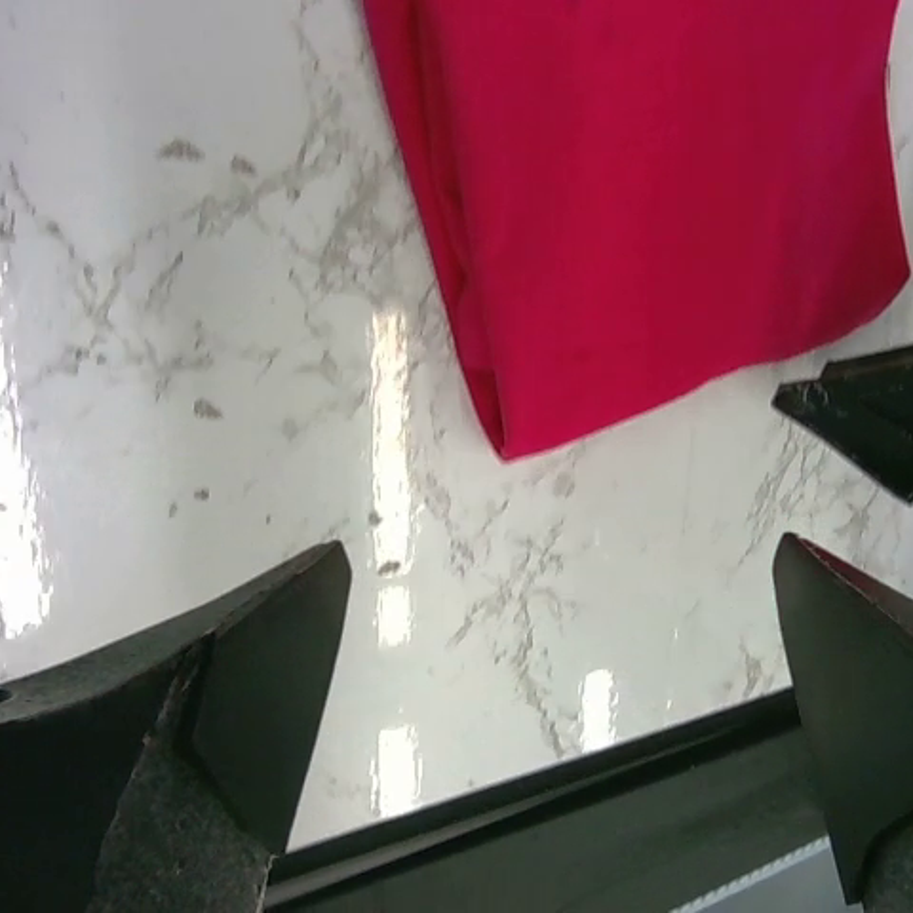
<question>What's the approach-axis offset to the red cloth near (655, 191) from the fingertips? In mm, please. A rough figure will do.</question>
<answer>around 224 mm</answer>
<question>Where's the red cloth near (655, 191) relative to the claw, left or right?</question>
<answer>right</answer>
